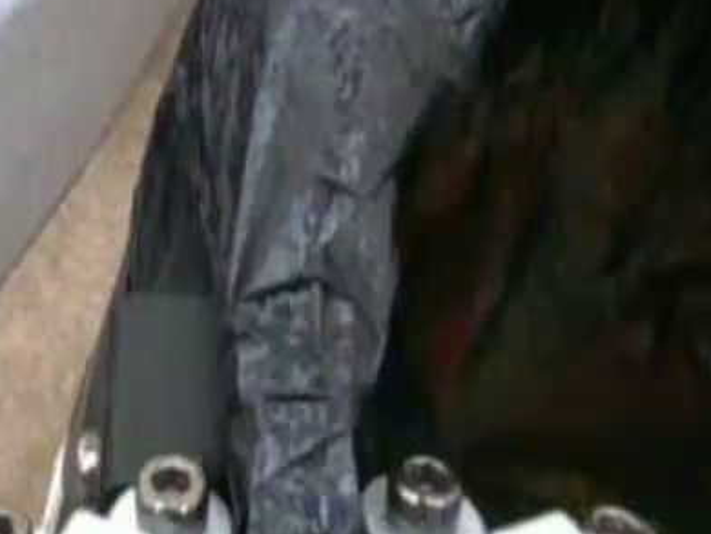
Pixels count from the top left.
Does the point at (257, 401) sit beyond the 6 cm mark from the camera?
Yes
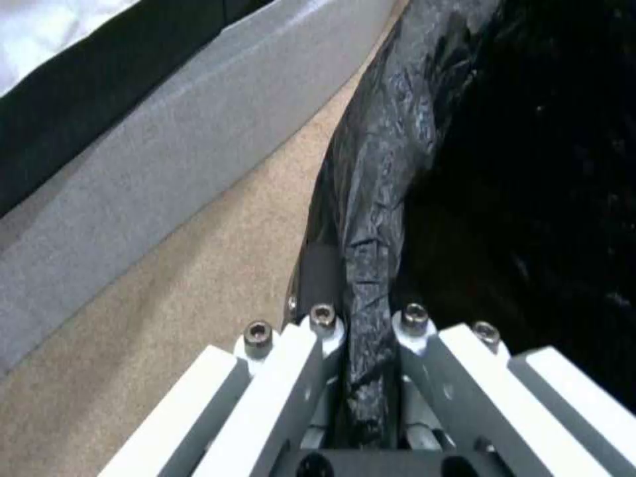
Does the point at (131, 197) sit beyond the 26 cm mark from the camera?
Yes
